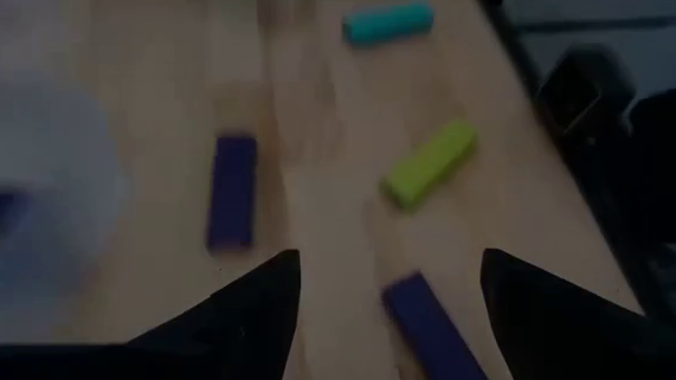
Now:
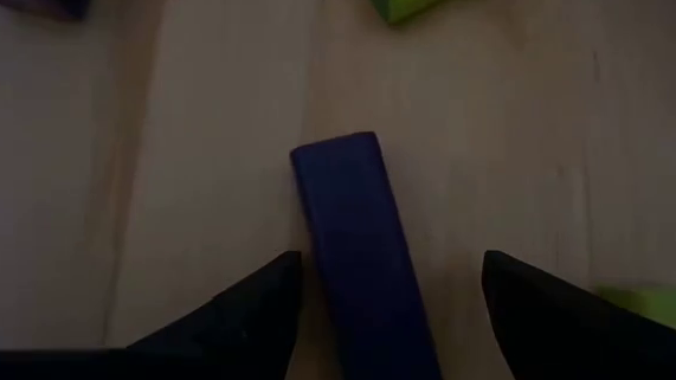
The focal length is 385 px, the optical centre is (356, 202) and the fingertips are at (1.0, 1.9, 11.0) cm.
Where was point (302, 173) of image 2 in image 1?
[391, 299]
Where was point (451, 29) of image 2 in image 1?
[436, 206]
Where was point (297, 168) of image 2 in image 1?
[387, 300]
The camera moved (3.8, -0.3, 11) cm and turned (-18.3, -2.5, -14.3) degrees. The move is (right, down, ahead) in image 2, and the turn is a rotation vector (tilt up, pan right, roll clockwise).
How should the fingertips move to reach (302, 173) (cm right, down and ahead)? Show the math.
Match in image 1: (391, 299)
Lens distortion: small
Without the rotation = (391, 299) rotated by (18.3, 2.5, 14.3) degrees = (397, 183)
Disparity in x = 397 − 302 = 95 px
Pixels from centre = 397 − 356 = 41 px
Depth = (focal length × move right − pixels from centre × move ahead) ÷ disparity = (385 × 3.8 − 41 × 11) ÷ 95 = (1463 − 451) ÷ 95 = 1012 ÷ 95 = 10.7 cm
Right of the camera = (x − centre x) × depth ÷ focal length = (302 − 356) × 10.7 ÷ 385 = -1.5 cm
Down from the camera = (y − centre y) × depth ÷ focal length = (173 − 202) × 10.7 ÷ 385 = -0.8 cm
From the fingertips = (right, down, depth) − fingertips = (-1.5, -0.8, 10.7) − (1.0, 1.9, 11.0) = (-2.5, -2.7, -0.3) cm
Would the fingertips close on that exact spot? no
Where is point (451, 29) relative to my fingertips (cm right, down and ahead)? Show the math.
Match in image 1: (436, 206)
Lens distortion: small
Without the rotation = (436, 206) rotated by (18.3, 2.5, 14.3) degrees = (470, 103)
Disparity in y = 103 − 29 = 74 px
Pixels from centre = 103 − 202 = -99 px
Depth = (focal length × move down − pixels from centre × move ahead) ÷ disparity = (385 × (-0.3) − (-99) × 11) ÷ 74 = (-115.5 − (-1089)) ÷ 74 = 973.5 ÷ 74 = 13.2 cm
Right of the camera = (x − centre x) × depth ÷ focal length = (451 − 356) × 13.2 ÷ 385 = 3.3 cm
Down from the camera = (y − centre y) × depth ÷ focal length = (29 − 202) × 13.2 ÷ 385 = -5.9 cm
From the fingertips = (right, down, depth) − fingertips = (3.3, -5.9, 13.2) − (1.0, 1.9, 11.0) = (2.3, -7.8, 2.2) cm
Would the fingertips close on that exact spot? no
